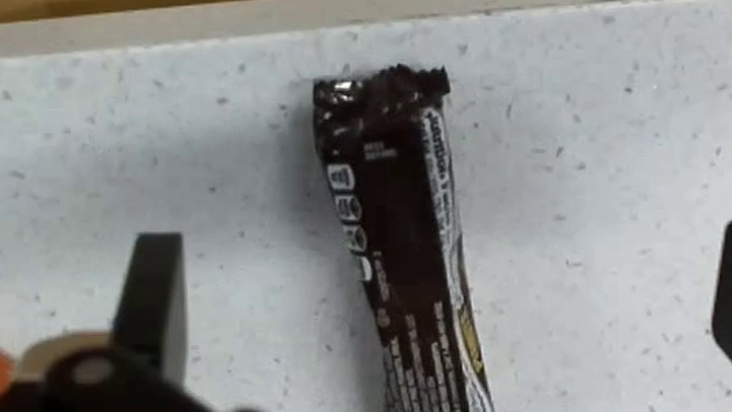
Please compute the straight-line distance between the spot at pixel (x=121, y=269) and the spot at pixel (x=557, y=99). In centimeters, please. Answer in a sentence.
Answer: A string stretched from the spot at pixel (x=121, y=269) to the spot at pixel (x=557, y=99) would measure 13.3 centimeters.
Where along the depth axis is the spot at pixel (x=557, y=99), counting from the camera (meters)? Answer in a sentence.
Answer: The estimated depth of the spot at pixel (x=557, y=99) from the camera is 0.276 meters.
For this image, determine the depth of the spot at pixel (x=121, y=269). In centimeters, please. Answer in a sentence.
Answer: The spot at pixel (x=121, y=269) has a depth from the camera of 28.8 centimeters.
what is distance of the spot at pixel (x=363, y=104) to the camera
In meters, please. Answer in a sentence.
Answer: The z-distance from the camera to the spot at pixel (x=363, y=104) is 0.256 meters.
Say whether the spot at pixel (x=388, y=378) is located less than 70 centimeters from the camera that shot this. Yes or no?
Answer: Yes.
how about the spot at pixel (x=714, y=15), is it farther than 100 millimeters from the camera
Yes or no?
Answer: Yes.
